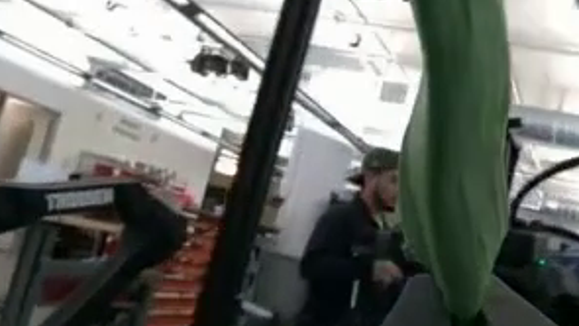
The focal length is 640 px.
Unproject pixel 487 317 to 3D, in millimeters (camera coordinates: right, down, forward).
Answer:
(27, 21, 81)

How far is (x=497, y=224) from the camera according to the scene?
8.5cm

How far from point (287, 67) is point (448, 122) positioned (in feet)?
2.20

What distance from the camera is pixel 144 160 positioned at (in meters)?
5.18

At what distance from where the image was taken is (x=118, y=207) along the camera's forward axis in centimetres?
93.2

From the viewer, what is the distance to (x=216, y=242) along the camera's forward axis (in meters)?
0.73

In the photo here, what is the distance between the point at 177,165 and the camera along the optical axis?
5195 millimetres

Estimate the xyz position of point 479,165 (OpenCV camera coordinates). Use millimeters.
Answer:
(26, 0, 83)

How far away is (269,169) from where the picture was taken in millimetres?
739

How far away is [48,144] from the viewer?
4986 mm

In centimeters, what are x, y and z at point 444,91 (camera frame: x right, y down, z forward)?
(2.0, -0.9, 8.0)

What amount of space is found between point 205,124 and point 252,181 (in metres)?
4.56

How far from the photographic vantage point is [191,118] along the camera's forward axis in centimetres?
520.8

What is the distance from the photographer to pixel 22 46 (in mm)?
4963
